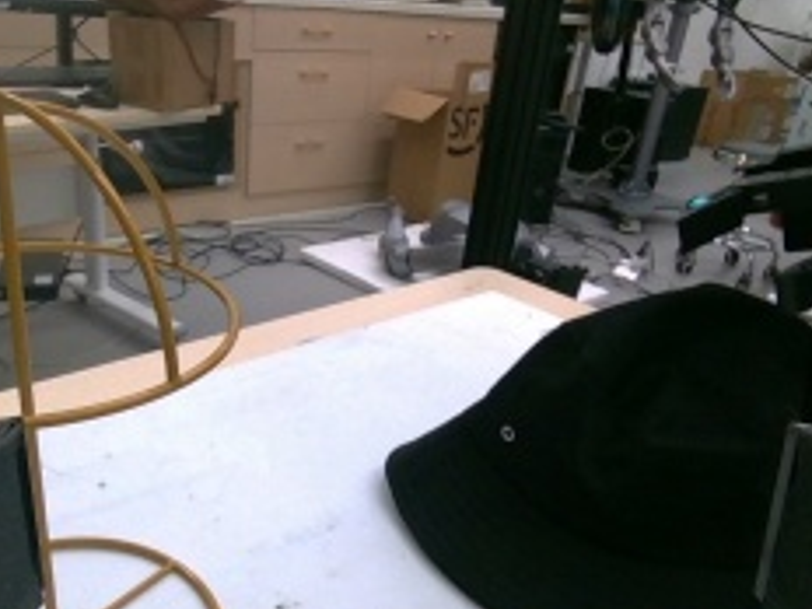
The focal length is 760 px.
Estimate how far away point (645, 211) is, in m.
3.430
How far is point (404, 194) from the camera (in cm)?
317.0
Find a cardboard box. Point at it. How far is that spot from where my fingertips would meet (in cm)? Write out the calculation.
Where the fingertips would meet: pixel (387, 460), depth ≈ 11.4 cm
Cardboard box: pixel (169, 54), depth ≈ 157.2 cm
Forward = object depth - fingertip depth = 157.2 - 11.4 = 145.8 cm
Right of the fingertips ≈ -32.7 cm
Down from the fingertips ≈ -74.7 cm
Distance = √(forward² + right² + down²) = √(145.8² + (-32.7)² + (-74.7)²) = 167.1 cm
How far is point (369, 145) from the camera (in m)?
3.221
